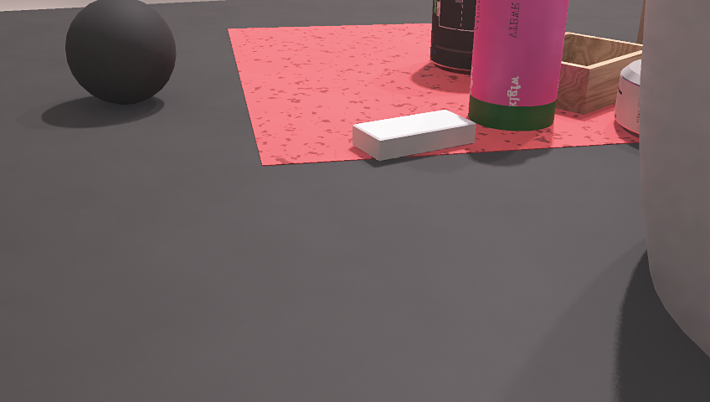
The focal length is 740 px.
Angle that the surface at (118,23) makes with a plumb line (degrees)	40°
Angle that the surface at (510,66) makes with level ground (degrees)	90°
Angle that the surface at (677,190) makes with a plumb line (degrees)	8°
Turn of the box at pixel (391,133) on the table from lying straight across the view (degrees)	29°
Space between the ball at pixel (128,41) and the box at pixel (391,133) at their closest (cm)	13.5 centimetres
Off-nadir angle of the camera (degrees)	66°
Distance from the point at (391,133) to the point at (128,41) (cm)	17.1 centimetres
